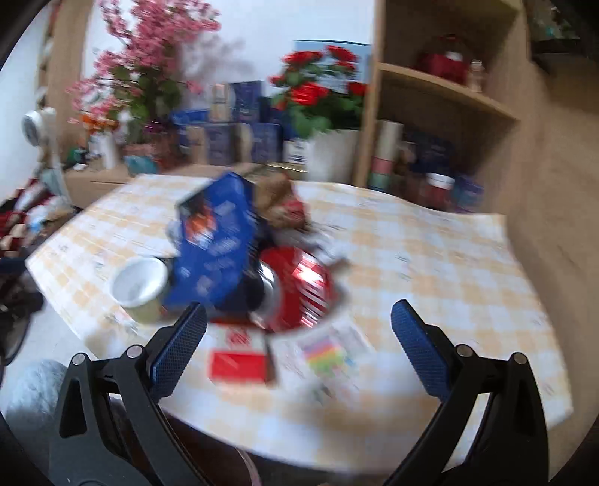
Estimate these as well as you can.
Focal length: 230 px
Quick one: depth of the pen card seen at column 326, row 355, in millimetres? ~234 millimetres
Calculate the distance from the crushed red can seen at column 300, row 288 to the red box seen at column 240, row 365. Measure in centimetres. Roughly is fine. ~11 centimetres
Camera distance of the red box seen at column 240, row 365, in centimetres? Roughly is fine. ~20 centimetres
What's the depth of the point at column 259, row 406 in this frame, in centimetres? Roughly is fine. ~18 centimetres
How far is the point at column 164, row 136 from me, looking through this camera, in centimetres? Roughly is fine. ~72 centimetres
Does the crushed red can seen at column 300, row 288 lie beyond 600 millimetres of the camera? no
